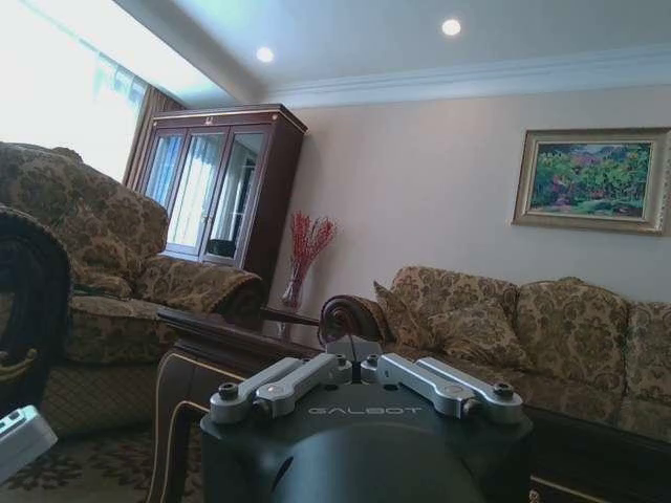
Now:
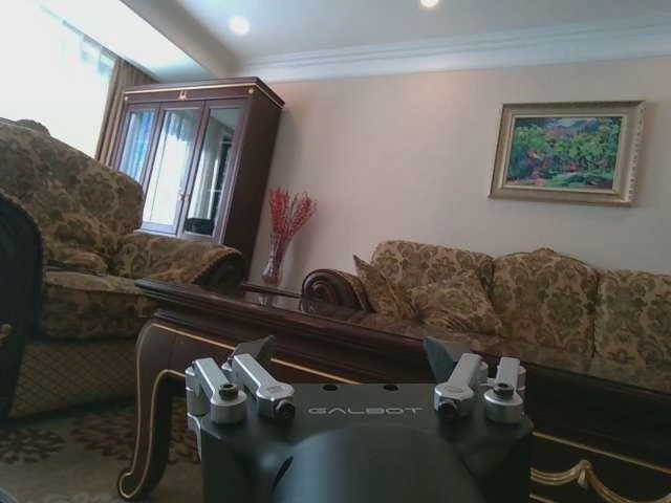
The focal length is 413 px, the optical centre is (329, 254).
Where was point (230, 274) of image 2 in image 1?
[250, 298]
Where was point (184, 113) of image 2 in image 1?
[209, 138]
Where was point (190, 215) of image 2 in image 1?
[212, 237]
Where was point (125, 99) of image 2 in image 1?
[154, 124]
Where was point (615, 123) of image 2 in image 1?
[644, 149]
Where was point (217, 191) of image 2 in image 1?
[239, 214]
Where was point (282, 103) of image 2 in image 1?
[305, 128]
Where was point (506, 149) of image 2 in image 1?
[530, 175]
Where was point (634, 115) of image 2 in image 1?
[664, 142]
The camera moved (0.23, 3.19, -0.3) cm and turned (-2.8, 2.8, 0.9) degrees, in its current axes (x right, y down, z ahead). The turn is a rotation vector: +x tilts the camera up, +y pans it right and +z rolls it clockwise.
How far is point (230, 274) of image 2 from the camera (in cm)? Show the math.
In image 1: (250, 298)
Lens distortion: small
Corrected for the turn = (250, 298) rotated by (2.8, -2.8, -0.9) degrees = (230, 279)
Shift in y = 279 − 274 = 5 px, too small to triangulate
Estimated depth ≈ 187.9 cm
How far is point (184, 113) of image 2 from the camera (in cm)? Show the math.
In image 1: (209, 138)
Lens distortion: small
Corrected for the turn = (209, 138) rotated by (2.8, -2.8, -0.9) degrees = (183, 116)
Shift in y = 116 − 113 = 3 px, too small to triangulate
Estimated depth ≈ 353.9 cm
